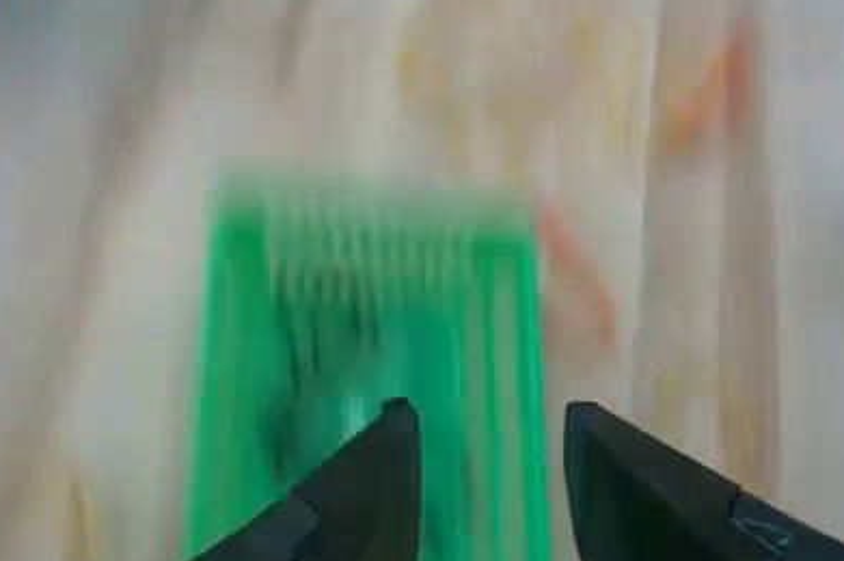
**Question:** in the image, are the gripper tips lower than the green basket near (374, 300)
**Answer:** yes

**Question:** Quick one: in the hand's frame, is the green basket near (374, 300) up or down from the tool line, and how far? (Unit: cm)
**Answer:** down by 4.0 centimetres

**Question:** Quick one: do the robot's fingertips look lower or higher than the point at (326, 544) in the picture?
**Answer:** higher

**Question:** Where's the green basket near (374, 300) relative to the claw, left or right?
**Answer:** left

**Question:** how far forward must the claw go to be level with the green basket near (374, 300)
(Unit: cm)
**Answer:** 17.4 centimetres

